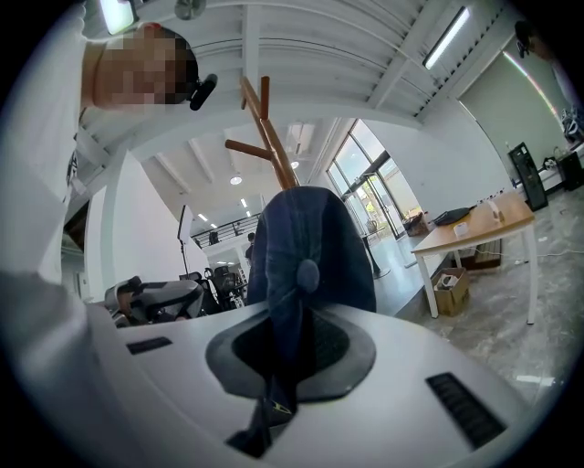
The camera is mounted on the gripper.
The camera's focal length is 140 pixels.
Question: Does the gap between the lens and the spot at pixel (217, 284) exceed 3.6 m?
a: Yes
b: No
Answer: b: No

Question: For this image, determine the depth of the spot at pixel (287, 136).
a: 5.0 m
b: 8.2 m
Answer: a: 5.0 m

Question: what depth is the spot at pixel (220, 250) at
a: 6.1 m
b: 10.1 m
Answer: a: 6.1 m

